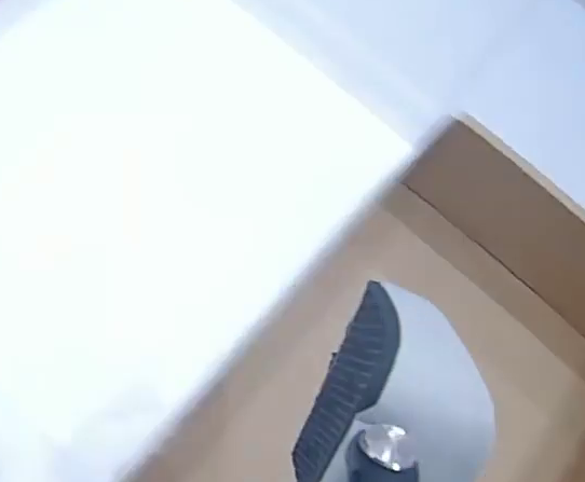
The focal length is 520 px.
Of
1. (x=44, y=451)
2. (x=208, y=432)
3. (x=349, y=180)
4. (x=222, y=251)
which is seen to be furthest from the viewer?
(x=349, y=180)

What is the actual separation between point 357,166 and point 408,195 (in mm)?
41

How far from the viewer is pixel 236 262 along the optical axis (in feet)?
1.130

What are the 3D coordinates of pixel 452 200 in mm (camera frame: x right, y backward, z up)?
(99, -384, 23)

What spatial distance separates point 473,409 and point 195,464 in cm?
22.8

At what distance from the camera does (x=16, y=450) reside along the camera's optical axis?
0.246m

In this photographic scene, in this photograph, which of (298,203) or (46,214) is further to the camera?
(298,203)

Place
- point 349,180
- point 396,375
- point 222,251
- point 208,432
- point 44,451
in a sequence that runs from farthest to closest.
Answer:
point 349,180 > point 222,251 > point 208,432 > point 44,451 > point 396,375

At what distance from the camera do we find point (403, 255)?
1.254 feet

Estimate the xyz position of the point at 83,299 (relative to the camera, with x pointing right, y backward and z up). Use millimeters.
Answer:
(-125, -293, -39)

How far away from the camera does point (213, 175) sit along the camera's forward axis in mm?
363

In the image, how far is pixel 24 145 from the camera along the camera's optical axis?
316mm

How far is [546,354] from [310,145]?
20.8 cm

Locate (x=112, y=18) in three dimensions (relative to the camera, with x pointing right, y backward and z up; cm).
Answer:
(-13.4, -38.0, 16.7)

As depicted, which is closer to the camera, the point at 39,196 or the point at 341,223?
the point at 39,196

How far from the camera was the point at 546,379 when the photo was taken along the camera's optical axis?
0.391 metres

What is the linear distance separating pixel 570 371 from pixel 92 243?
0.325 meters

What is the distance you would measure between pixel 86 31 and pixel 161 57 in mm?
59

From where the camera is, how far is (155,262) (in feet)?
1.056

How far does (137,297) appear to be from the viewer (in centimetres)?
30.8

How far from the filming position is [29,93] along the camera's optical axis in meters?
0.332

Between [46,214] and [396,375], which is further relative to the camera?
[46,214]

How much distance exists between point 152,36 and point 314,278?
218 mm
